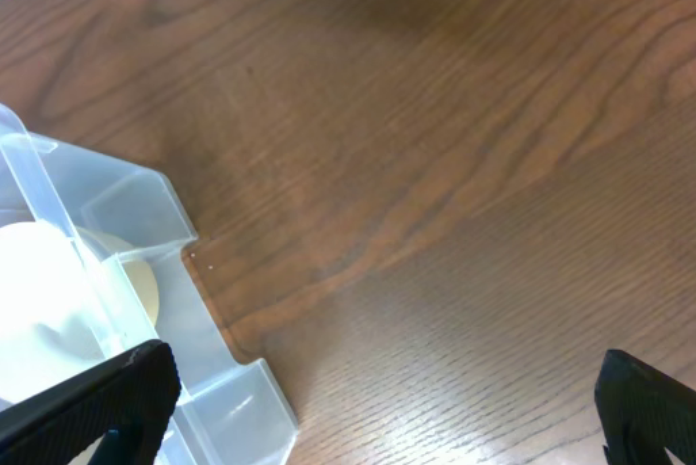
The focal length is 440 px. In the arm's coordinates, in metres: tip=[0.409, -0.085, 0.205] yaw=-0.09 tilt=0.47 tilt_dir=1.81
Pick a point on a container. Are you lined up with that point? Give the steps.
Container: pixel (27, 178)
Where the gripper would land: (430, 275)
Error right in the image ≈ -0.186 m
Error up in the image ≈ 0.056 m
Image right, in the arm's axes = (cos(yaw), sin(yaw)) = (cos(-0.09), sin(-0.09)) = (0.996, -0.090)
Image up, in the arm's axes = (-sin(yaw), cos(yaw)) = (0.090, 0.996)
Move = error right × image right + error up × image up = -0.186 × (0.996, -0.090) + 0.056 × (0.090, 0.996) = (-0.180, 0.073) m
Goal = tip + move = (0.409, -0.085) + (-0.180, 0.073) = (0.229, -0.012) m
Length of the move = √((-0.180)² + 0.073²) = 0.194 m
Lined up (within 0.02 m)? 0.194 ≥ 0.02, so no
